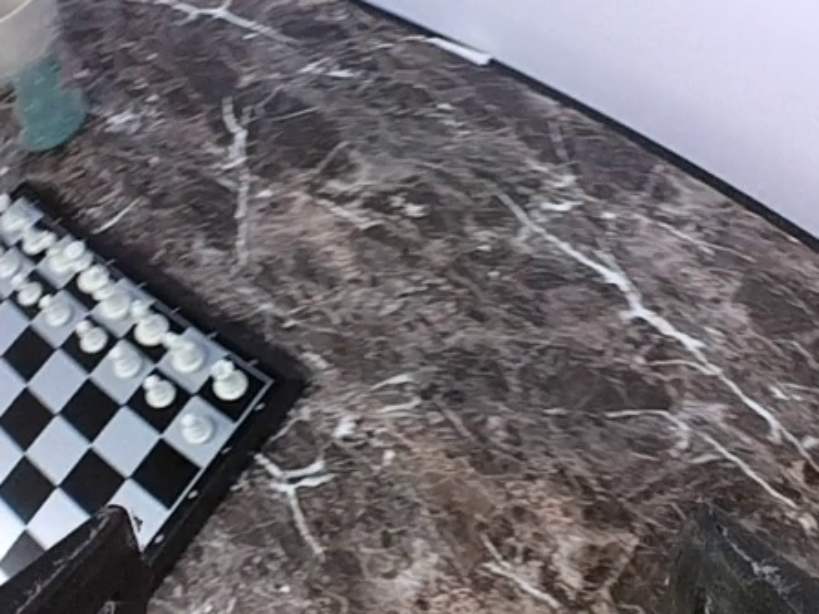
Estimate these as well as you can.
I need to center on the board at (x=231, y=441). Shift left or right? Reply in plain English.

With the gripper as reference, the board at (x=231, y=441) sits to the left.

